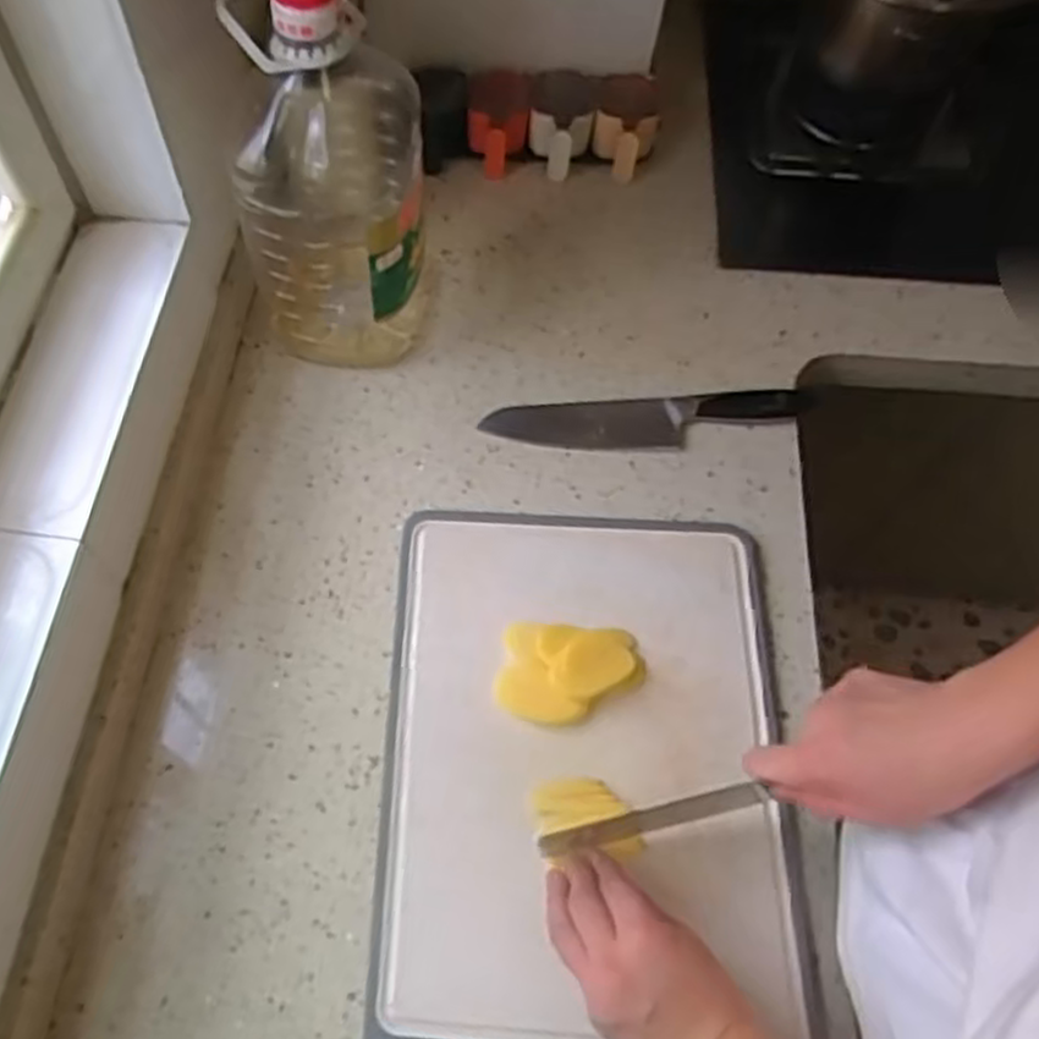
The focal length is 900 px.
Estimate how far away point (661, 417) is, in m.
0.791
